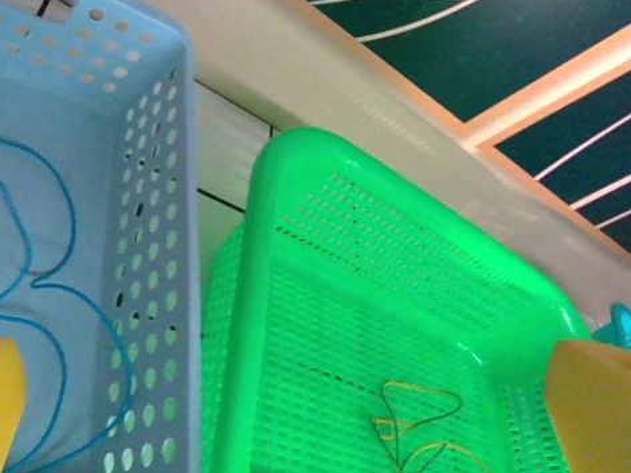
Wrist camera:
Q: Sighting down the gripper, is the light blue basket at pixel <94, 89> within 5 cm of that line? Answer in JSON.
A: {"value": false}
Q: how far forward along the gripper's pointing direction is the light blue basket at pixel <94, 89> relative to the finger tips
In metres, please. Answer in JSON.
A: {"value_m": 0.237}
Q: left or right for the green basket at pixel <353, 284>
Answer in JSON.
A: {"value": "right"}
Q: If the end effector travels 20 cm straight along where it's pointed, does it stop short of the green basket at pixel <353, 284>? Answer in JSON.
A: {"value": true}
